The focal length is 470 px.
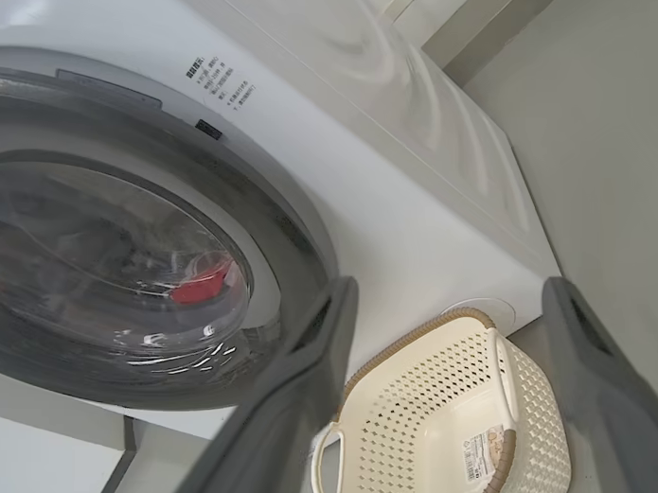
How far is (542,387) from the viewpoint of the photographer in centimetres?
50.0

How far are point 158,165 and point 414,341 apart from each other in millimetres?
370

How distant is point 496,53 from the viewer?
3.781 ft

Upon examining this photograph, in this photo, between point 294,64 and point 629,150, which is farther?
point 629,150

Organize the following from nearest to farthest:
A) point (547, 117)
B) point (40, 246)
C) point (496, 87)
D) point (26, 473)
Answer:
point (40, 246) < point (547, 117) < point (496, 87) < point (26, 473)

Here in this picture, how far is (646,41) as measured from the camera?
711 millimetres

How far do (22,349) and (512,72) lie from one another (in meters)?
1.044

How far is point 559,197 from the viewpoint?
2.337ft

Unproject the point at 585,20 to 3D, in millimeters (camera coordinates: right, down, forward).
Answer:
(535, -485, 900)

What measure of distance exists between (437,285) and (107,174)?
1.167 feet

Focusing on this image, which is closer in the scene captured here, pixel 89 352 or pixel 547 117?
pixel 89 352

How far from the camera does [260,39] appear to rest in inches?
16.64

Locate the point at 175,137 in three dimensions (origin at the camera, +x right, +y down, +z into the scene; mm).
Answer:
(-116, -84, 396)

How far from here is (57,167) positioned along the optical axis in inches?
18.49

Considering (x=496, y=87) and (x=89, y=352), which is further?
(x=496, y=87)

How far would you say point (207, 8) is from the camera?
39.7cm

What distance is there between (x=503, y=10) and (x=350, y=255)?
2.940 ft

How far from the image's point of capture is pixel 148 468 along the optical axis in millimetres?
1717

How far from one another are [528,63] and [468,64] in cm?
20.6

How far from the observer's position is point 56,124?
415 millimetres

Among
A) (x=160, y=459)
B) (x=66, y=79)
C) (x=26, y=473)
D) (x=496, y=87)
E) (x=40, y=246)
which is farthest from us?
(x=26, y=473)

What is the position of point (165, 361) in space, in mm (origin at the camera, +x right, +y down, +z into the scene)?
(-215, 156, 682)

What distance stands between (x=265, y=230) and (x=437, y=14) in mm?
1167
